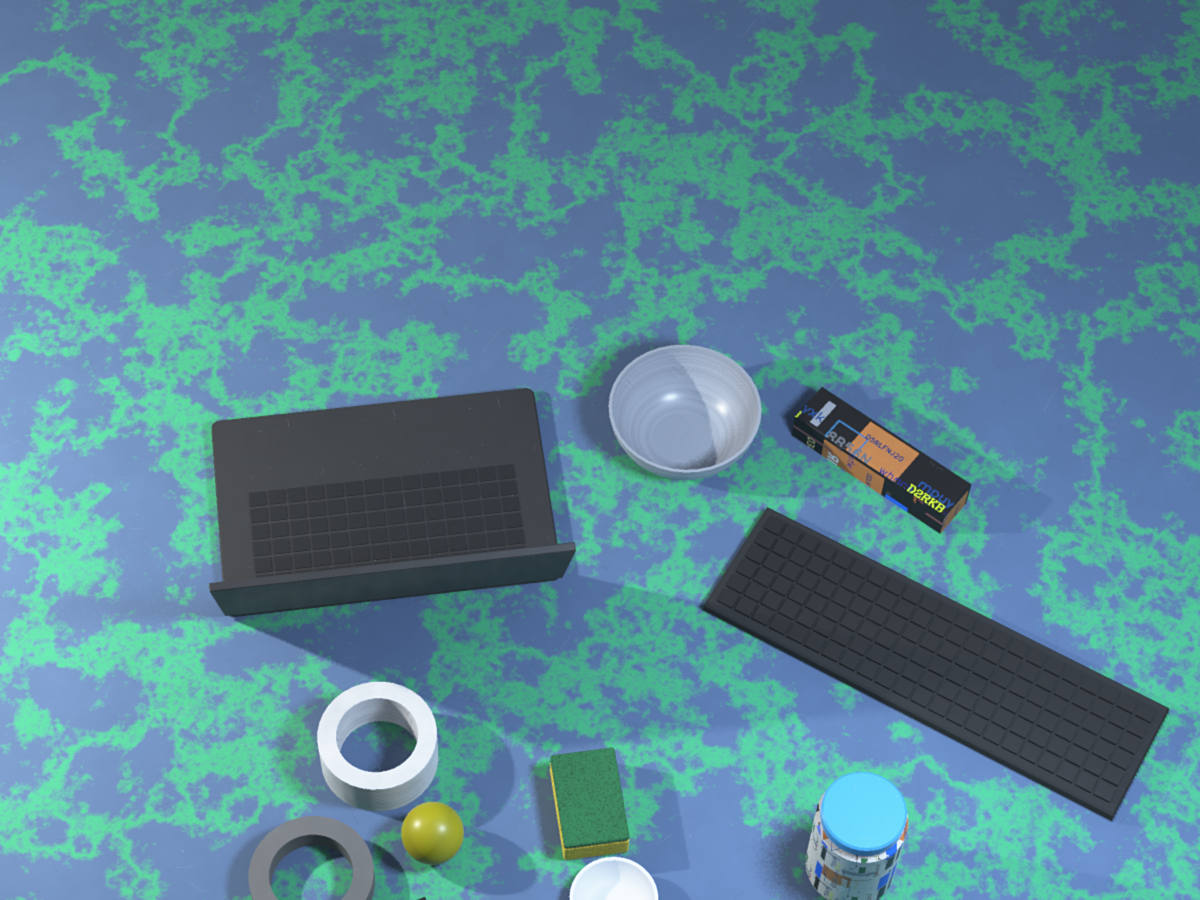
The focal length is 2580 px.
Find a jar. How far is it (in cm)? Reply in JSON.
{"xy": [857, 838], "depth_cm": 224.7}
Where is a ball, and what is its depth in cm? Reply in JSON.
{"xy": [432, 833], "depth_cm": 231.8}
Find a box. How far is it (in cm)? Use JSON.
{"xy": [881, 460], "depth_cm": 256.0}
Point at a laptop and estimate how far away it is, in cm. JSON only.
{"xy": [383, 503], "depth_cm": 255.1}
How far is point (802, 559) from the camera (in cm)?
252.1
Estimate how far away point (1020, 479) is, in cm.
259.6
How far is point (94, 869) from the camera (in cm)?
235.0
